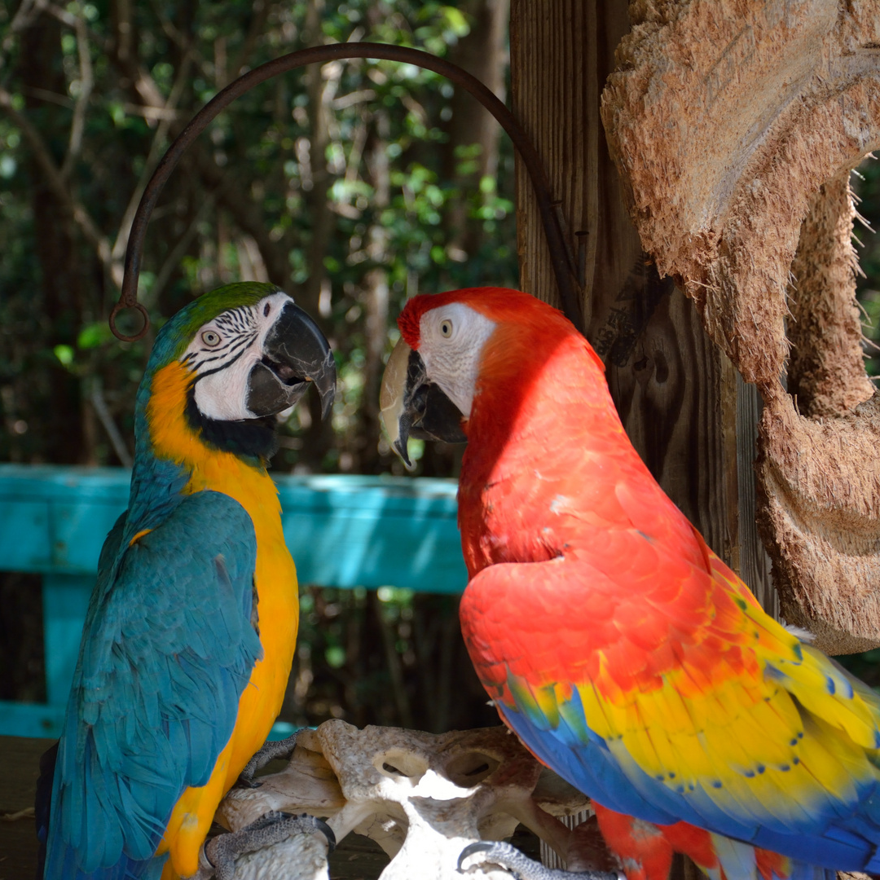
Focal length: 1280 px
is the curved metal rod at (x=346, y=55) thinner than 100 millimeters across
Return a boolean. False
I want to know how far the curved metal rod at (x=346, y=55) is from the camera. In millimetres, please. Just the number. 799
